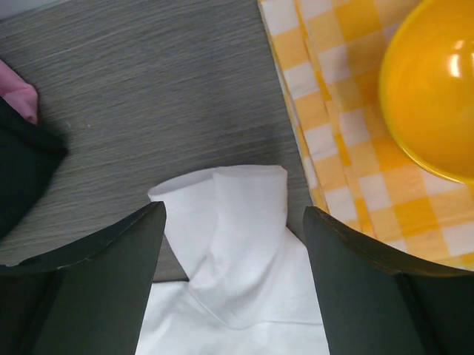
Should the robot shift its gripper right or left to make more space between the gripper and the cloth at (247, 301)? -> Left
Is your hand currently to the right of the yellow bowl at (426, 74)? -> Nope
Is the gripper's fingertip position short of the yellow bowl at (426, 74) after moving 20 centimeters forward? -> Nope
